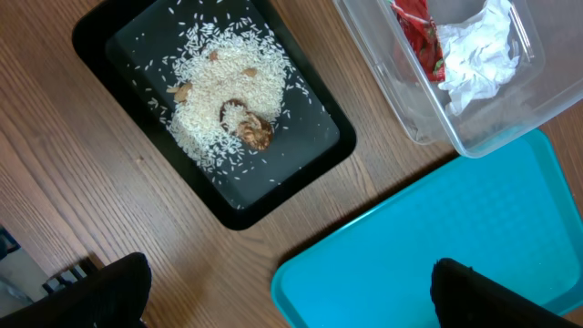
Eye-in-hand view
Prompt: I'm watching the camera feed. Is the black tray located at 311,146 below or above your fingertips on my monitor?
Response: Above

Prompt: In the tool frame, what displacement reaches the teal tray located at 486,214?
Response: Right 10.5 inches; down 6.6 inches; forward 10.4 inches

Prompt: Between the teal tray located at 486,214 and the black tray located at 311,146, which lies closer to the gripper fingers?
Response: The black tray

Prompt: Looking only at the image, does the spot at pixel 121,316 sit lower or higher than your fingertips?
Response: Lower

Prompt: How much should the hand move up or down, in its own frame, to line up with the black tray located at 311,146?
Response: Down 2.7 inches

